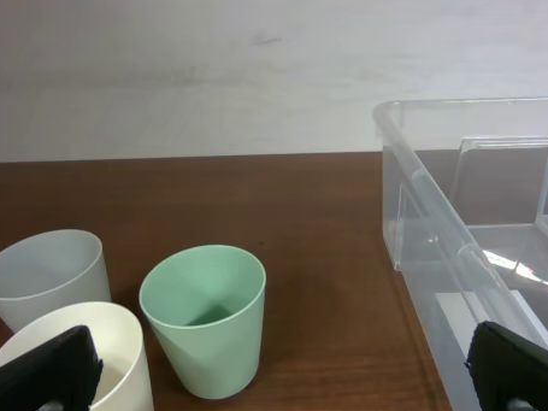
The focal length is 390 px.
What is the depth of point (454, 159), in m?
0.396
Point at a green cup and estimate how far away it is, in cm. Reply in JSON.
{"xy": [202, 291], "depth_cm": 29.0}
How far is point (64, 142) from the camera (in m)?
0.624
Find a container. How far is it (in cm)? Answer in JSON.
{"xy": [529, 193], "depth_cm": 40.9}
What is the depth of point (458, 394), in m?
0.247
